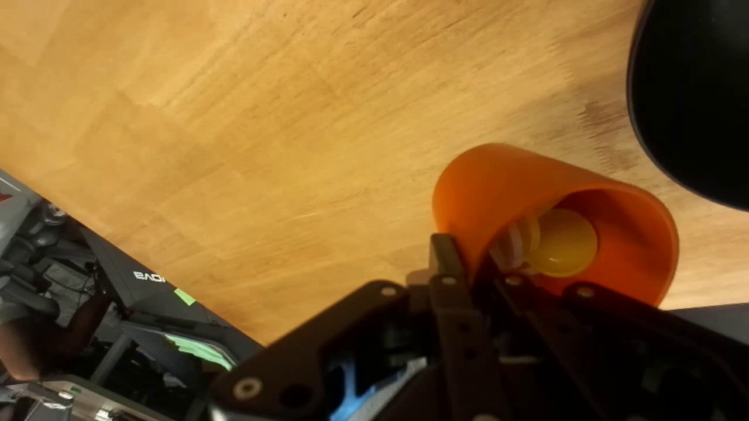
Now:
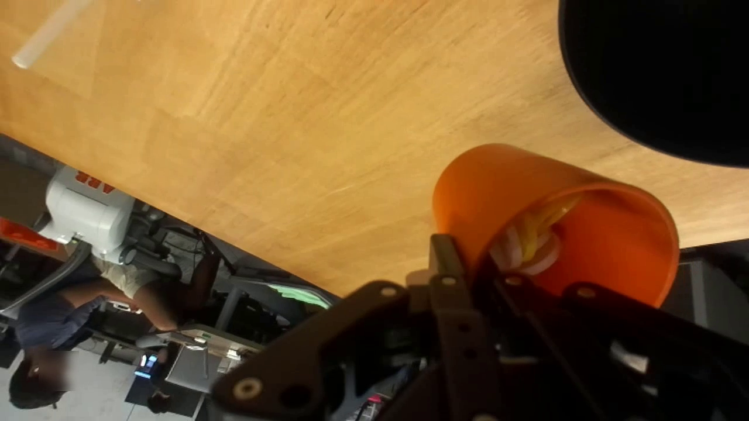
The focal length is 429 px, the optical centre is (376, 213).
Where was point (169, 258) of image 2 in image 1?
[47, 294]
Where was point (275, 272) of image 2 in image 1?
[177, 321]
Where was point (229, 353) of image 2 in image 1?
[99, 414]
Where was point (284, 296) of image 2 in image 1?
[181, 350]
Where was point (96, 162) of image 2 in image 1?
[12, 148]
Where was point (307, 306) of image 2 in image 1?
[205, 364]
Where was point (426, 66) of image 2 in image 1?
[442, 87]
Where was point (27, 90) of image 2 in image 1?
out of view
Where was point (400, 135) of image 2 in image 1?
[392, 160]
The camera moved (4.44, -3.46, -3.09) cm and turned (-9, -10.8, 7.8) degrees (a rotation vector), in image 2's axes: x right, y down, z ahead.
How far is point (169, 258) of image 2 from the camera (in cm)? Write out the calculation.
Same point in image 1: (47, 294)
Lens distortion: small
Without the rotation = (47, 294) rotated by (9, 10.8, -7.8) degrees = (173, 254)
Disparity in x = 173 − 169 = 4 px, too small to triangulate
Estimated depth ≈ 270.2 cm
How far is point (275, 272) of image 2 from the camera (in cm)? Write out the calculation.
Same point in image 1: (177, 321)
Lens distortion: small
Without the rotation = (177, 321) rotated by (9, 10.8, -7.8) degrees = (283, 265)
Disparity in x = 283 − 275 = 8 px, too small to triangulate
Estimated depth ≈ 206.5 cm
